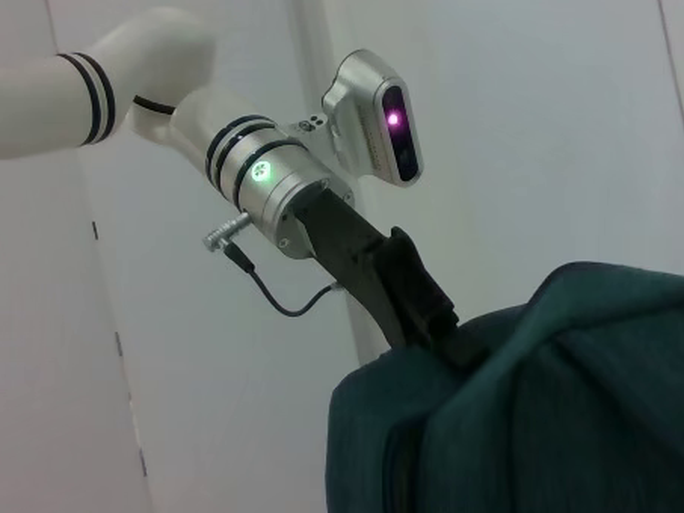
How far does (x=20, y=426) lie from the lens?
1.434 metres

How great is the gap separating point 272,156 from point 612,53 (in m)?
0.380

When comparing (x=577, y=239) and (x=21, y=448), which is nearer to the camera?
(x=577, y=239)

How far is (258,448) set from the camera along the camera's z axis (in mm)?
1467

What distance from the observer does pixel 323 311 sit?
1445 millimetres

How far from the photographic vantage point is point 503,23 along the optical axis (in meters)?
0.905

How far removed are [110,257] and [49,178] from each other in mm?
149

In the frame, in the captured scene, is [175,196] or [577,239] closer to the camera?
[577,239]

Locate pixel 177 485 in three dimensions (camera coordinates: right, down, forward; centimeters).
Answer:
(-26.0, 36.3, 147.2)

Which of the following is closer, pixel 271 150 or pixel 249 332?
pixel 271 150

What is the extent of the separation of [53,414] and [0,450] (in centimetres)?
9.0

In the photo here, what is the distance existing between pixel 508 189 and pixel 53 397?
0.843 metres

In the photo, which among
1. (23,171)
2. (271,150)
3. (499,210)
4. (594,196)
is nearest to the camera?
(271,150)

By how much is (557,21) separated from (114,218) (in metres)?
0.836

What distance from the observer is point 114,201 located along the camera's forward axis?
56.62 inches

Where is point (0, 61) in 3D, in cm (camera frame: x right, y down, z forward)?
(-51.3, -29.5, 142.4)

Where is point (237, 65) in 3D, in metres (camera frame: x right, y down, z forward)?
(-0.161, -0.297, 1.438)

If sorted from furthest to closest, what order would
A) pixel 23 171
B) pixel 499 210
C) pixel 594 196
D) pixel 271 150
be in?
pixel 23 171 → pixel 499 210 → pixel 594 196 → pixel 271 150

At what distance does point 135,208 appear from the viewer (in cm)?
144.0

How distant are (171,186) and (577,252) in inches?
30.29

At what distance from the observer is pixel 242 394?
1.460 m

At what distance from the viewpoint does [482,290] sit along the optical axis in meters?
1.027

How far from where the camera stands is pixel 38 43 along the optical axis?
1.430 meters
